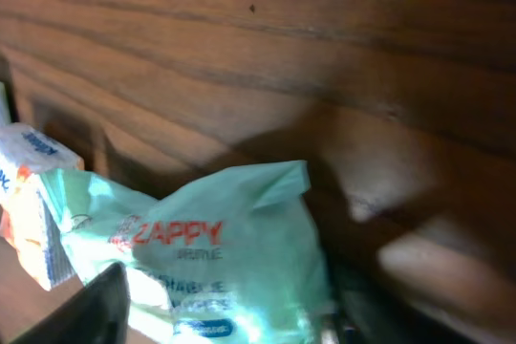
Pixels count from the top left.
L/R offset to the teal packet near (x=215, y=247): Left: 0.001 metres
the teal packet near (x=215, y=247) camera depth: 0.082 metres
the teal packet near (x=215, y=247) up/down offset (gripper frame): Up: 0.019 metres
